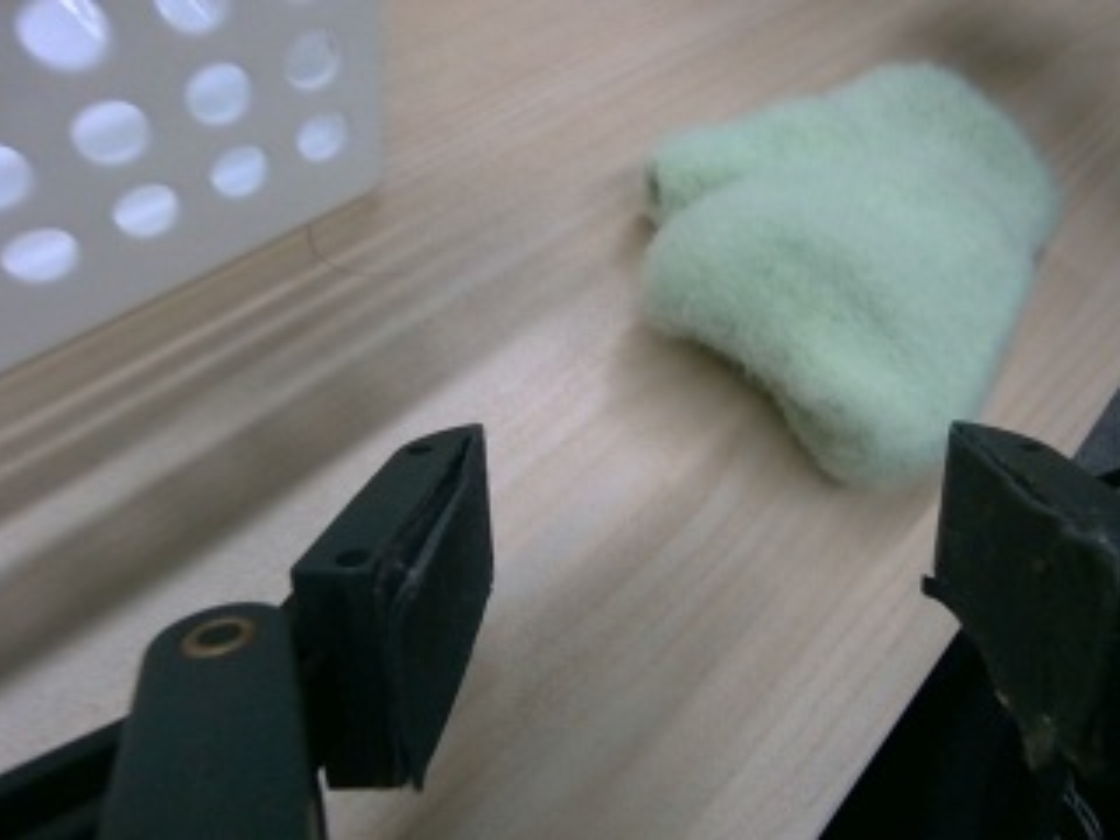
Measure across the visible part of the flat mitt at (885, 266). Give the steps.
True size: about 7.6 cm
Opposite edges: (717, 124), (995, 359)
Apparent size = sqrt((995 - 717)^2 + (359 - 124)^2) = 364 px
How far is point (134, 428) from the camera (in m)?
0.120
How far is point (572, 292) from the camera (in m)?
0.154
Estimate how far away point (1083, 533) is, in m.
0.070
